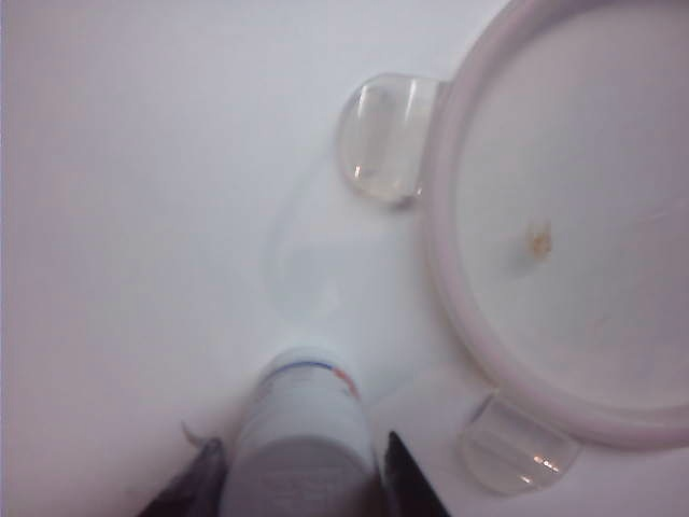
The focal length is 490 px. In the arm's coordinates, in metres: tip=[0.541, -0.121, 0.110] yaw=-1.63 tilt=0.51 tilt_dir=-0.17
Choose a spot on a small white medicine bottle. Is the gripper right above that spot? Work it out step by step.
Small white medicine bottle: pixel (308, 432)
Where the gripper would land: (305, 455)
Error right in the picture ≈ 0.001 m
Error up in the picture ≈ 0.004 m
Picture right, in the arm's axes = (cos(yaw), sin(yaw)) = (cos(-1.63), sin(-1.63)) = (-0.059, -0.998)
Picture up, in the arm's axes = (-sin(yaw), cos(yaw)) = (0.998, -0.059)
Move = error right × picture right + error up × picture up = 0.001 × (-0.059, -0.998) + 0.004 × (0.998, -0.059) = (0.004, -0.001) m
Goal = tip + move = (0.541, -0.121) + (0.004, -0.001) = (0.545, -0.122) m
Distance to move = √(0.004² + (-0.001)²) = 0.004 m
Lined up (within 0.02 m)? 0.004 < 0.02, so yes
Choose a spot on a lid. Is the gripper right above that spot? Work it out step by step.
Lid: pixel (561, 215)
Where the gripper would land: (305, 455)
Error right in the picture ≈ 0.078 m
Error up in the picture ≈ 0.054 m
Picture right, in the arm's axes = (cos(yaw), sin(yaw)) = (cos(-1.63), sin(-1.63)) = (-0.059, -0.998)
Picture up, in the arm's axes = (-sin(yaw), cos(yaw)) = (0.998, -0.059)
Move = error right × picture right + error up × picture up = 0.078 × (-0.059, -0.998) + 0.054 × (0.998, -0.059) = (0.049, -0.081) m
Goal = tip + move = (0.541, -0.121) + (0.049, -0.081) = (0.590, -0.202) m
Distance to move = √(0.049² + (-0.081)²) = 0.095 m
Lined up (within 0.02 m)? 0.095 ≥ 0.02, so no
